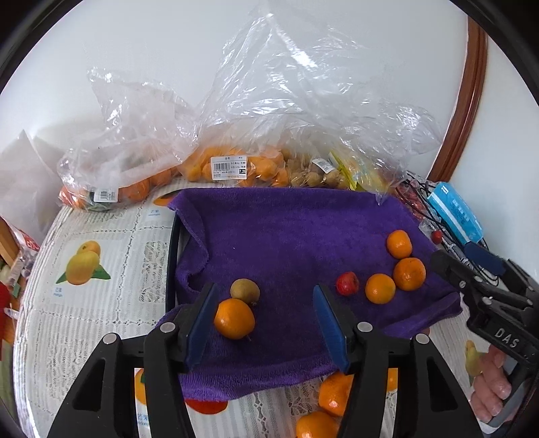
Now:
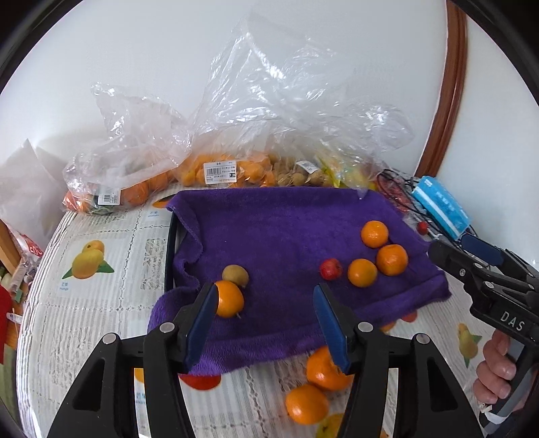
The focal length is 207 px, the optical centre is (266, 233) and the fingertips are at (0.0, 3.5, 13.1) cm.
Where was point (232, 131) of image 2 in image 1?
[245, 123]
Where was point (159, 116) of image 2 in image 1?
[162, 104]
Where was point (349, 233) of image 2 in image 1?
[366, 241]
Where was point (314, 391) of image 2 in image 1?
[325, 417]
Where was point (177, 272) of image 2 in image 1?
[180, 286]
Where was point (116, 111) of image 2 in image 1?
[113, 99]
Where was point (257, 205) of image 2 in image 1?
[268, 207]
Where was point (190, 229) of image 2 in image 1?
[194, 233]
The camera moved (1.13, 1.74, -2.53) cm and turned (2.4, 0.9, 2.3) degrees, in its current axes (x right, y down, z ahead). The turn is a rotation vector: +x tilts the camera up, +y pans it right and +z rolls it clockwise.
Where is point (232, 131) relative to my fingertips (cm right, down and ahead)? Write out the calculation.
Match in image 1: (245, 123)
Lens distortion: too large to triangulate
Estimated depth ≈ 26.7 cm
Right of the camera ≈ -4.8 cm
Down from the camera ≈ -14.5 cm
Offset = (right, down, depth) − fingertips = (-4.8, -14.5, 26.7) − (0.0, 3.5, 13.1) = (-4.8, -18.0, 13.6) cm
Between the fingers? no
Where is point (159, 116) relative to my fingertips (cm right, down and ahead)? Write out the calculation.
Match in image 1: (162, 104)
Lens distortion: too large to triangulate
Estimated depth ≈ 18.4 cm
Right of the camera ≈ -12.0 cm
Down from the camera ≈ -13.2 cm
Offset = (right, down, depth) − fingertips = (-12.0, -13.2, 18.4) − (0.0, 3.5, 13.1) = (-12.0, -16.7, 5.3) cm
Between the fingers? no
